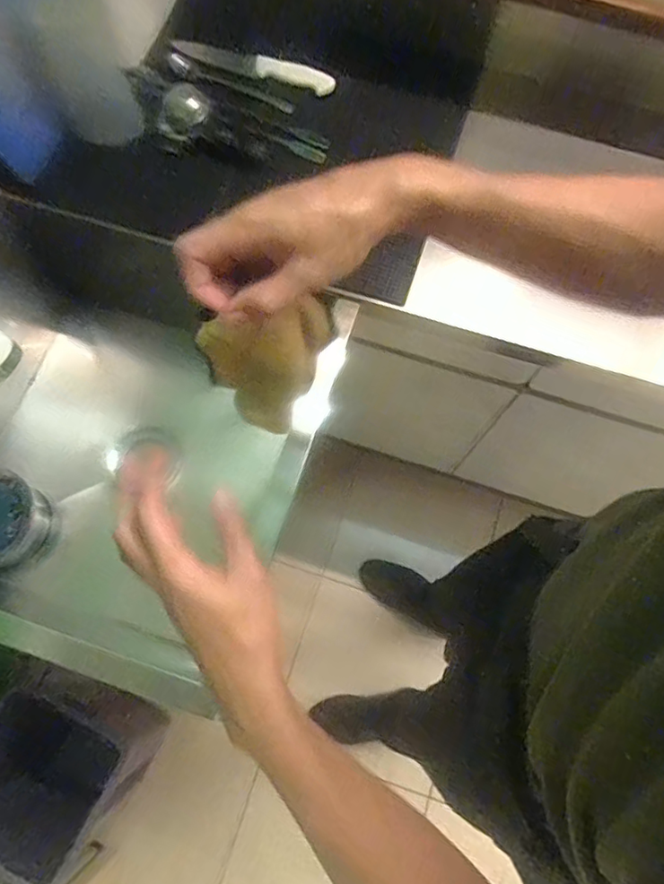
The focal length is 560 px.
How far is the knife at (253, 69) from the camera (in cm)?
83.6
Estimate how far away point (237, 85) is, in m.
0.827
